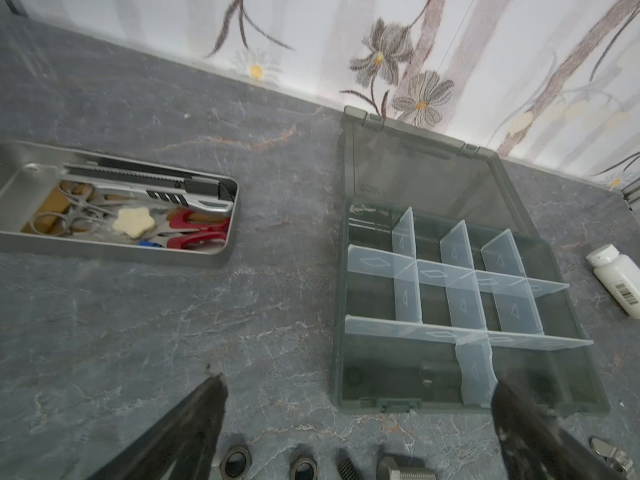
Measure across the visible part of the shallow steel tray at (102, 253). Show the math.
Actual span ≈ 9.6 cm
Edges: (96, 258), (105, 154)
Apparent span = √((105 - 96)² + (258 - 154)²) = 104 px
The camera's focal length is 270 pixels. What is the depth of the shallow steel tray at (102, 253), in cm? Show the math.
Depth = focal length · actual span / apparent span = 270 · 9.6 / 104 = 24.9 cm
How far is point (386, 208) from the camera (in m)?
0.320
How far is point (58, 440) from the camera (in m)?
0.186
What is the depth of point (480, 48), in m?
0.415
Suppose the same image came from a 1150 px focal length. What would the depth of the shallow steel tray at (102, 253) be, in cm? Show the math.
Depth = focal length · actual span / apparent span = 1150 · 9.6 / 104 = 106.2 cm
